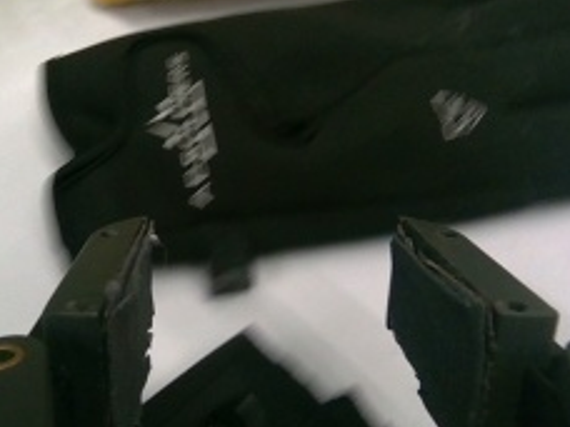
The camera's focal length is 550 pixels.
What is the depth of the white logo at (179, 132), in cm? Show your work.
True span: about 1.5 cm
Endpoints: (160, 137), (211, 126)
Apparent span = sqrt((211 - 160)^2 + (137 - 126)^2) = 52 px
Distance = focal length * true span / apparent span = 550 * 1.5 / 52 = 15.9 cm
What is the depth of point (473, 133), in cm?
15.7
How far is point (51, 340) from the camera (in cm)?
6.9
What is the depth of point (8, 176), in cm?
18.7
